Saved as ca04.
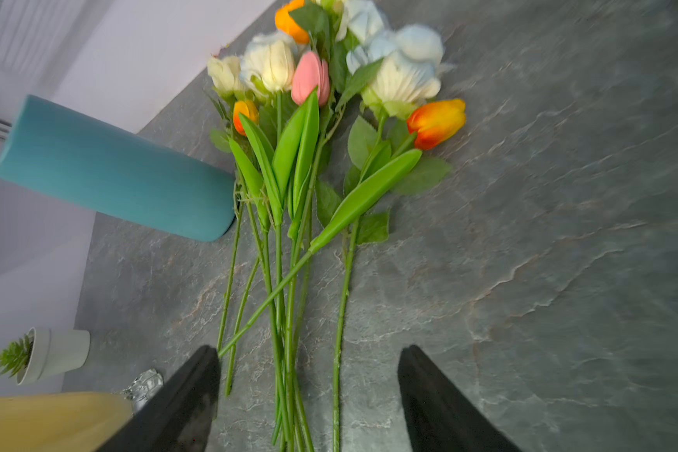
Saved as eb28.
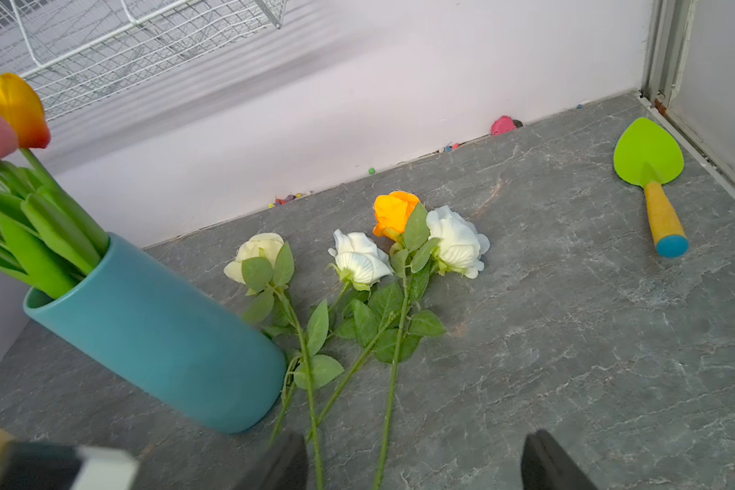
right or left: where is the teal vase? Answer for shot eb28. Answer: Left
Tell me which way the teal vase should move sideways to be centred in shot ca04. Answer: Right
